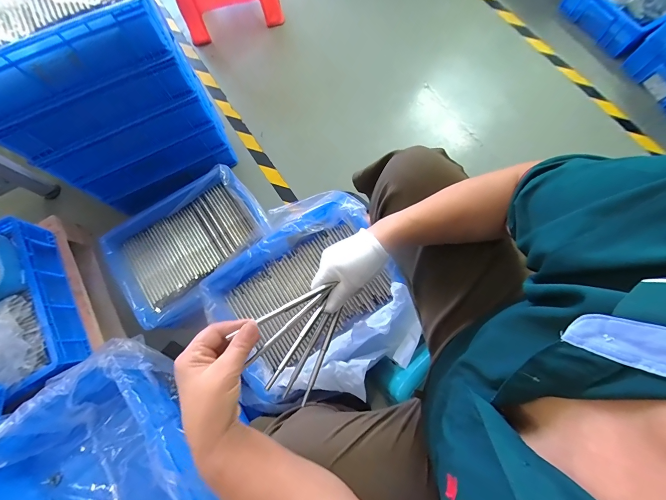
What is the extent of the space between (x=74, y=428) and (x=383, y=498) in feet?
2.07

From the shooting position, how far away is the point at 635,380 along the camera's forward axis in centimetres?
15.9

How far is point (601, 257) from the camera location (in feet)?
0.67

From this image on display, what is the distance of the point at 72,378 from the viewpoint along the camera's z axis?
21.36 inches

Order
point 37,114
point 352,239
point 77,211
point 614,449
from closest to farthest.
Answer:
point 614,449 < point 352,239 < point 37,114 < point 77,211

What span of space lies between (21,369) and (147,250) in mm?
372

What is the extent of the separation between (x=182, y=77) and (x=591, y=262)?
2.654 ft

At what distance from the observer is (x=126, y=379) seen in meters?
0.55

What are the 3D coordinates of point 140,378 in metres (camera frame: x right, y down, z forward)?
(-0.362, 0.242, 0.566)

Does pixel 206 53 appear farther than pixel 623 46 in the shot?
Yes

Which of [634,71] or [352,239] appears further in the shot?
[634,71]

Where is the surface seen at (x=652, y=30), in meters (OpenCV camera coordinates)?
(0.886, -0.609, 0.832)

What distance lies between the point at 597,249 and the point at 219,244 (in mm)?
852

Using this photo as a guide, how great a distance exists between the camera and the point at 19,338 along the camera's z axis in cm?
64.4

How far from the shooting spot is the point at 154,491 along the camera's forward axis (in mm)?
585

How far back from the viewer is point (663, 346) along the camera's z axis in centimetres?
14.9

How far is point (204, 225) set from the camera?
90.2cm

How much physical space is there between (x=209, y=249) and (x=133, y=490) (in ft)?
1.83

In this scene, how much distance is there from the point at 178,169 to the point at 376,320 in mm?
740

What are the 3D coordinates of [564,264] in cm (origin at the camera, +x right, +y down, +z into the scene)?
(17.4, 1.1, 22.6)

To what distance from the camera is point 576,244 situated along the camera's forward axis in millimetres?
223

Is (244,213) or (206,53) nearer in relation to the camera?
(244,213)

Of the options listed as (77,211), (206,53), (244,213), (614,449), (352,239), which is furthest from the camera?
(206,53)
